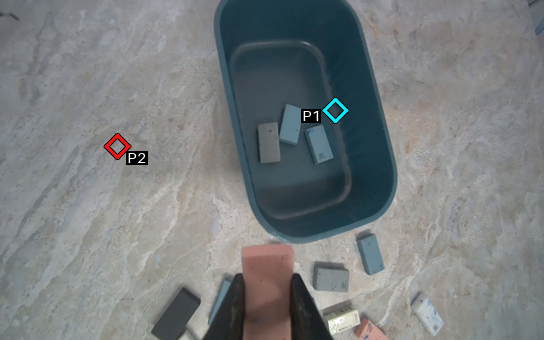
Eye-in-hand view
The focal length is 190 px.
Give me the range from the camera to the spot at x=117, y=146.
206 millimeters.

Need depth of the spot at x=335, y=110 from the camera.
262 millimeters.

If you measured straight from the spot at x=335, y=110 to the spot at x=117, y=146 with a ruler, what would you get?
267 millimeters.

